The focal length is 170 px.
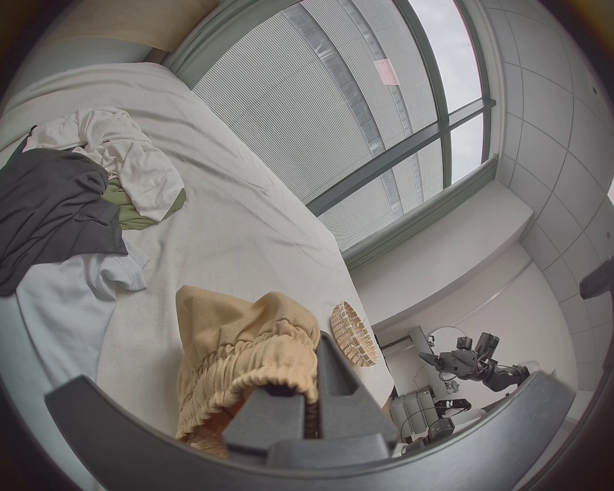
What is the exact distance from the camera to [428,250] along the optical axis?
1.731 m

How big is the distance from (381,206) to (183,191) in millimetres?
1735

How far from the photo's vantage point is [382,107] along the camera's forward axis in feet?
3.302

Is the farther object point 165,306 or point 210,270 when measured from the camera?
point 210,270

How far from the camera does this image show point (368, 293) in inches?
77.23

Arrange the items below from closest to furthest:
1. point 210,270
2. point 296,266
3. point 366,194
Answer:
point 210,270 < point 296,266 < point 366,194

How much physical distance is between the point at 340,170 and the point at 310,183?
0.963ft

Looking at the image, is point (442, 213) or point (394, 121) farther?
point (442, 213)

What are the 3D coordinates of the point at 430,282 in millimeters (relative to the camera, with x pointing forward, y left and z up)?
(1583, -1415, -423)

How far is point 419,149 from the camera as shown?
1.179 m

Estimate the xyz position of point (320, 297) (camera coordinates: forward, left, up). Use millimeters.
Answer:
(643, -57, -208)

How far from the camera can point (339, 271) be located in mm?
1145

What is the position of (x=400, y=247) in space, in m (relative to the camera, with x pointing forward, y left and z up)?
(1.957, -1.212, -0.022)

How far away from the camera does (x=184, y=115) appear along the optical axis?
0.443 metres

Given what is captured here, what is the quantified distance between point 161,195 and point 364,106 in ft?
4.628

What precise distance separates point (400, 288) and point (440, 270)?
20.58 inches

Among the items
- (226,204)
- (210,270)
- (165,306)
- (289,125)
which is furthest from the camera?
(289,125)

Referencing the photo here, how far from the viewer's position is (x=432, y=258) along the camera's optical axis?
1.670 meters

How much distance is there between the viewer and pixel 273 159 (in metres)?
1.158

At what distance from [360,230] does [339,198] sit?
0.569 metres

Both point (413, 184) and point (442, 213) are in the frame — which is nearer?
point (413, 184)

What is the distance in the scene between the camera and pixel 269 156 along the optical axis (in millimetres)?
1134

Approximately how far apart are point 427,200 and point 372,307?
4.675ft
